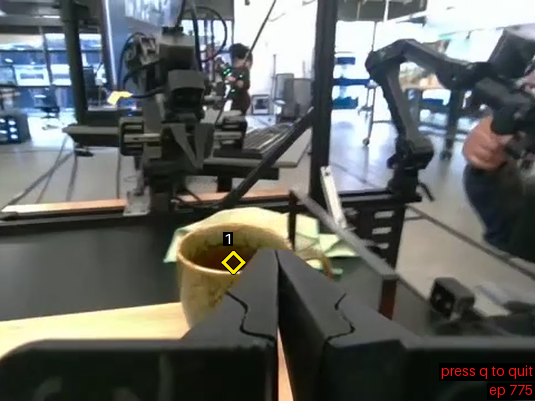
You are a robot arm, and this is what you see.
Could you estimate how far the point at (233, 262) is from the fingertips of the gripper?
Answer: 0.190 m
